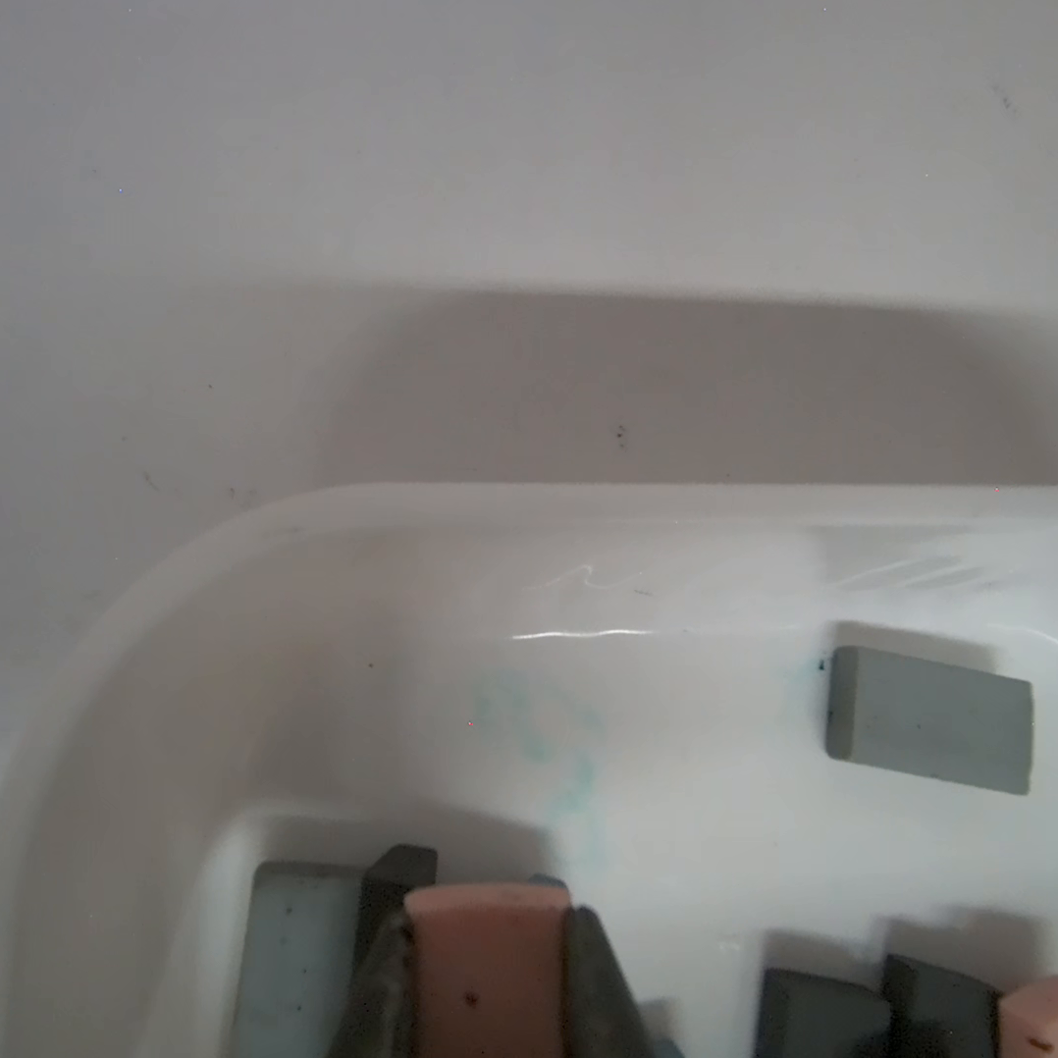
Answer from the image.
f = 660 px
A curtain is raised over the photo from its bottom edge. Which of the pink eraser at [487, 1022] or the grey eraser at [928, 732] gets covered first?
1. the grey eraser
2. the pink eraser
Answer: 2
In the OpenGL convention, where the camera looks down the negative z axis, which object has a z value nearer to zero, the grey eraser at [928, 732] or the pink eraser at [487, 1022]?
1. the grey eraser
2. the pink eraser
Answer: 2
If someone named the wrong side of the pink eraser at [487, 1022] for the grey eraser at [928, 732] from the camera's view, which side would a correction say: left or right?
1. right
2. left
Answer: 1
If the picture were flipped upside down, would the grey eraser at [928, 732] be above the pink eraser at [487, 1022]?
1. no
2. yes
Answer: 1
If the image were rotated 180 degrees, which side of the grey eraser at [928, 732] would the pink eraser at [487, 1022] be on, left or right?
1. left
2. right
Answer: 2
